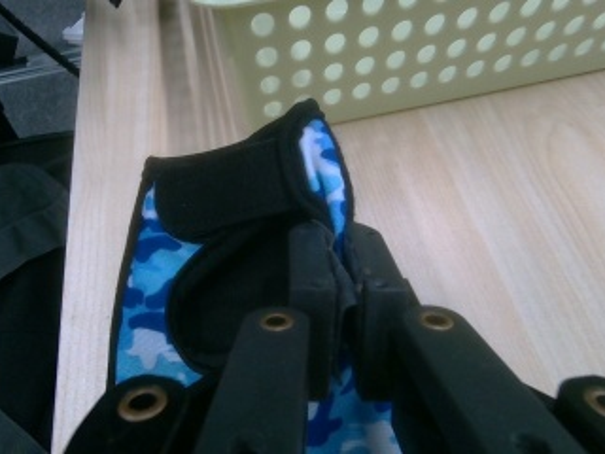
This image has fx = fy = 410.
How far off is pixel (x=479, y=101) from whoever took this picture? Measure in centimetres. 23.0 cm
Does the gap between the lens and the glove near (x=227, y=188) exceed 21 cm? no
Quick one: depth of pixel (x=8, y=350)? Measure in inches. 10.3 in
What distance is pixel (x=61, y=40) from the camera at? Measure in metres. 1.261 m
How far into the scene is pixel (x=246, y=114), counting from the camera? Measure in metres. 0.202 m
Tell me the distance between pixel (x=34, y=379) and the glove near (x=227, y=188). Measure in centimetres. 24.9 cm
